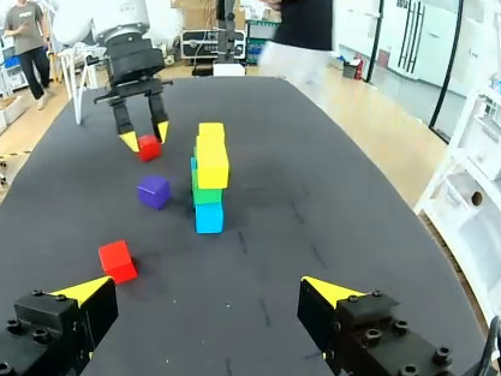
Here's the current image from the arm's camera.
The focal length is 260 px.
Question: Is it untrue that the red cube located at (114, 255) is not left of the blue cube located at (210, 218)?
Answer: yes

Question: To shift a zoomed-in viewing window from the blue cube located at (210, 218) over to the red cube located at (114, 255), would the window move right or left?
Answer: left

